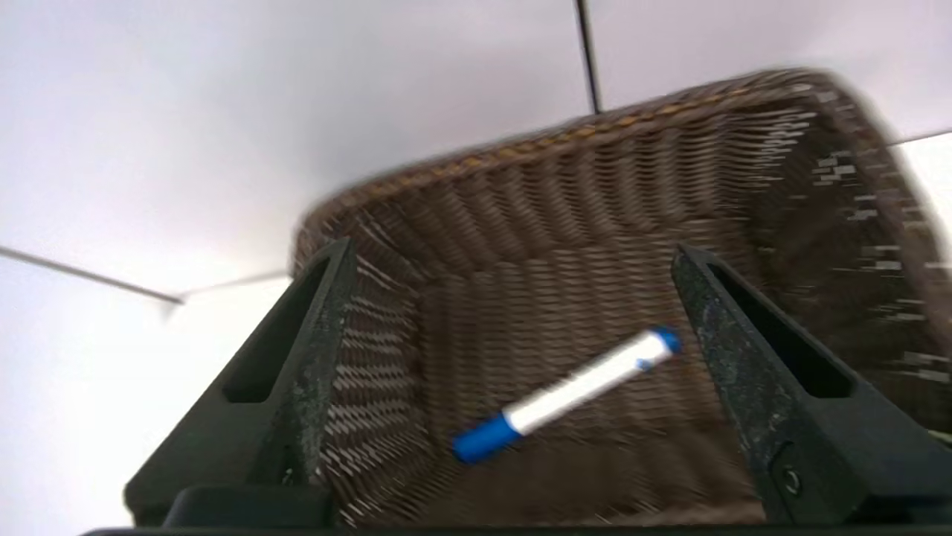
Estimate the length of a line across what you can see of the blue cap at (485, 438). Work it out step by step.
True size ≈ 4.0 cm
Opposite edges: (455, 455), (510, 426)
Size in the image = sqrt((510 - 455)^2 + (455 - 426)^2) = 62 px
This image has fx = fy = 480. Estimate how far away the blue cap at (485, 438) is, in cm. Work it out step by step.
Depth = focal length * true size / size in the image = 480 * 4.0 / 62 = 31.0 cm
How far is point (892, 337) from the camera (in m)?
0.199
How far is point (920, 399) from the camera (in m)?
0.189
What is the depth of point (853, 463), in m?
0.067
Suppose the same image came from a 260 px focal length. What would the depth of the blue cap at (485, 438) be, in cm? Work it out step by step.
Depth = focal length * true size / size in the image = 260 * 4.0 / 62 = 16.8 cm
